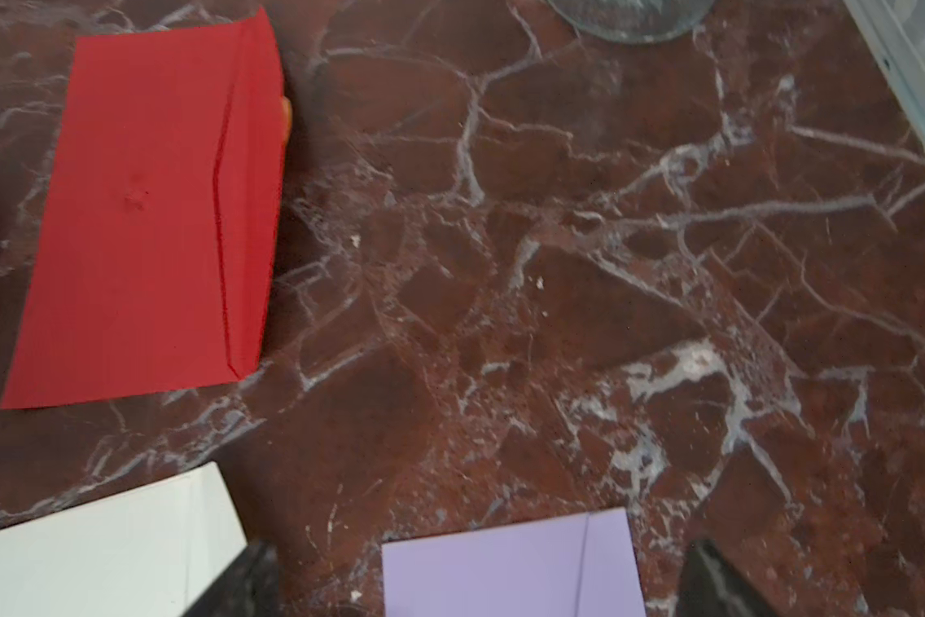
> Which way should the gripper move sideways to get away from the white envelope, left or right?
Right
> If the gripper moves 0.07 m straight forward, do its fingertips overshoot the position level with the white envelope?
No
